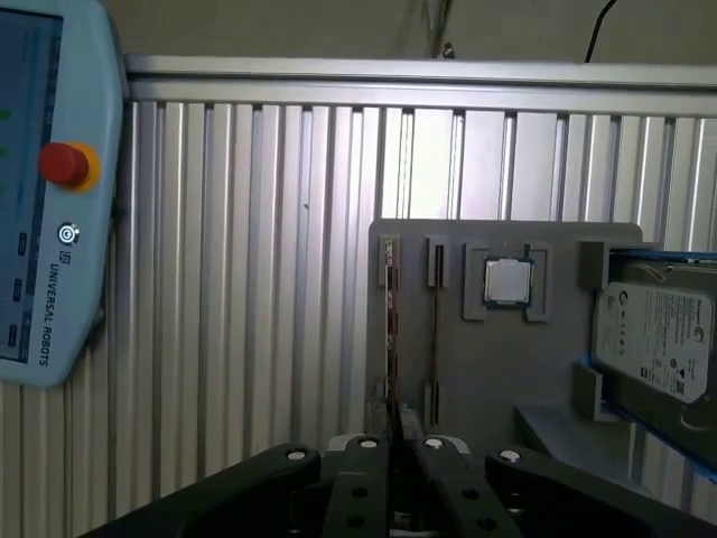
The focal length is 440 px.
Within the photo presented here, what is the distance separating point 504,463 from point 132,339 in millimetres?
347

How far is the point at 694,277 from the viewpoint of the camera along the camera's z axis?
22.7cm

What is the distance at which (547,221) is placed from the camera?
1.094 feet

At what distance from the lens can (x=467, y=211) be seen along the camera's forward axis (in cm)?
34.1

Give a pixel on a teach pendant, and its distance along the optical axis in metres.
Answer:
(52, 192), 0.322 metres

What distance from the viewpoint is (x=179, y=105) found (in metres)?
0.351

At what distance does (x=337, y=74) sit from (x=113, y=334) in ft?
0.921

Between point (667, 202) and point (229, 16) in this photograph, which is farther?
point (229, 16)

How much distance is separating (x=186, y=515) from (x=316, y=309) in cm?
27.6

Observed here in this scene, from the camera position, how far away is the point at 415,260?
1.112ft

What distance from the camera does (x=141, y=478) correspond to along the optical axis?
0.373 m

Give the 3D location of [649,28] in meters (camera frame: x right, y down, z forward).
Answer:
(0.221, -0.187, 0.334)

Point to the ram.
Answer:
(389, 325)

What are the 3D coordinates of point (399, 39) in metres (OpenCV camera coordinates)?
(0.033, -0.194, 0.364)

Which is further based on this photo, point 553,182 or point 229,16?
point 229,16

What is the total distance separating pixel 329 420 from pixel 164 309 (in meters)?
0.163

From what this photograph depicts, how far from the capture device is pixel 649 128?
0.329 m

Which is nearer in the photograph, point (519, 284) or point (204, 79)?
point (519, 284)

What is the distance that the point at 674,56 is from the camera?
0.329 meters
